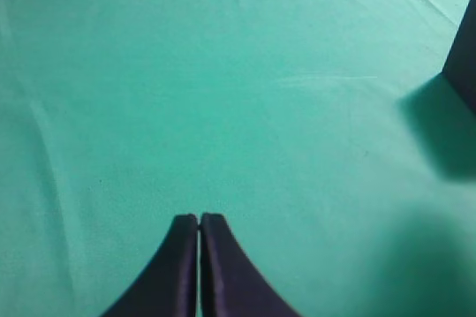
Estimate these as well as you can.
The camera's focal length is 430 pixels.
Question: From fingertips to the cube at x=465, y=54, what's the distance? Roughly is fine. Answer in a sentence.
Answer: The gap is 33 cm.

